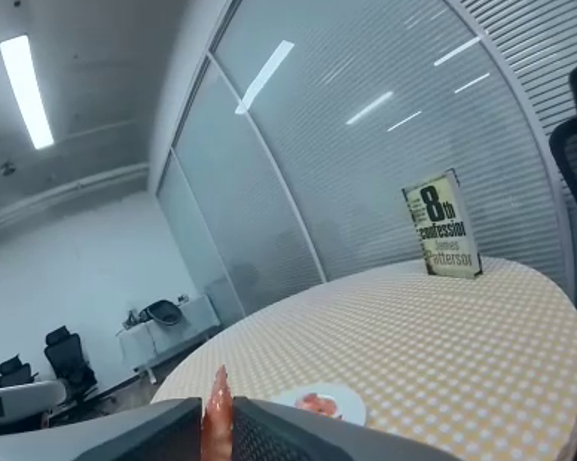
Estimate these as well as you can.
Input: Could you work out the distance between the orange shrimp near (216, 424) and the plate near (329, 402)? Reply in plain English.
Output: The actual distance between the orange shrimp near (216, 424) and the plate near (329, 402) is close to 25 cm.
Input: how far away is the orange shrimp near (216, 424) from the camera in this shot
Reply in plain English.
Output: The depth of the orange shrimp near (216, 424) is 8 cm.
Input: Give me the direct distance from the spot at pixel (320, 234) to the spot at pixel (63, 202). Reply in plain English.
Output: A string stretched from the spot at pixel (320, 234) to the spot at pixel (63, 202) would measure 334 cm.
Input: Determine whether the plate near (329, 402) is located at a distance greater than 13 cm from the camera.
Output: Yes
